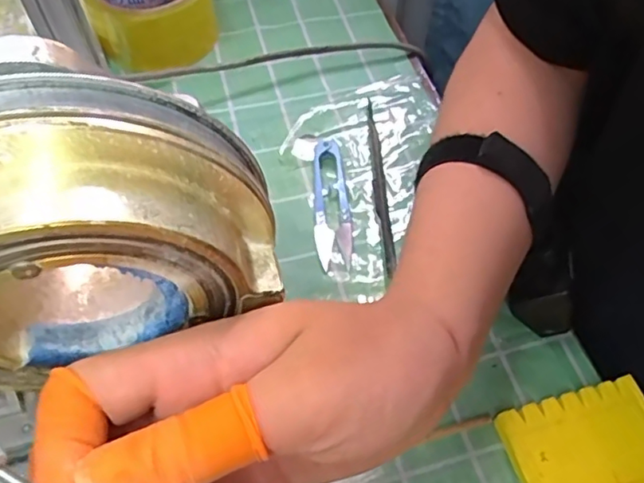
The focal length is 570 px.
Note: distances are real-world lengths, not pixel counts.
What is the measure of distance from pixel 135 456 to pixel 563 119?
28.2cm

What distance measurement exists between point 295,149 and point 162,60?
0.467 feet

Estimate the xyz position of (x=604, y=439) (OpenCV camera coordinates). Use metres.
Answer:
(0.145, 0.102, 0.284)

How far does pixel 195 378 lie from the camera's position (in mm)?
176

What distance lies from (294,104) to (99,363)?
0.999 feet

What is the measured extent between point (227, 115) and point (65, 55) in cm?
28.2

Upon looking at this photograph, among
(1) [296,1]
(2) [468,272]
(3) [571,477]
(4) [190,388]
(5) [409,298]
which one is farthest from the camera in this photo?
(1) [296,1]

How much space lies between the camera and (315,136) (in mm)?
430

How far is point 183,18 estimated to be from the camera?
44.6 cm

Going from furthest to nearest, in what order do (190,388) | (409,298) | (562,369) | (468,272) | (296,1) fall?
(296,1)
(562,369)
(468,272)
(409,298)
(190,388)

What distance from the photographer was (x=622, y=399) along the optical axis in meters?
0.29

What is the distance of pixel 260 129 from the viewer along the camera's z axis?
429mm

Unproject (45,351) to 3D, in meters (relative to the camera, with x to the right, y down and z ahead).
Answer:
(-0.089, 0.035, 0.191)

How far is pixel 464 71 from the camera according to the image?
1.108 feet

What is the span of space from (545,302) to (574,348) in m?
0.05

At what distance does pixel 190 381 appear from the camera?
176 mm

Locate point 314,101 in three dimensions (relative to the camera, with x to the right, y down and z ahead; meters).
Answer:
(-0.006, -0.110, 0.448)

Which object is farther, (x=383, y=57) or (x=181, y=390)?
(x=383, y=57)

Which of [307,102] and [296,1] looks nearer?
[307,102]

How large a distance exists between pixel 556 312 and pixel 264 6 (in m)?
0.38

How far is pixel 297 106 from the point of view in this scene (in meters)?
0.45

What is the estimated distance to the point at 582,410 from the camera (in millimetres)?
292

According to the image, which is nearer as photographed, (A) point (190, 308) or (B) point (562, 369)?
(A) point (190, 308)
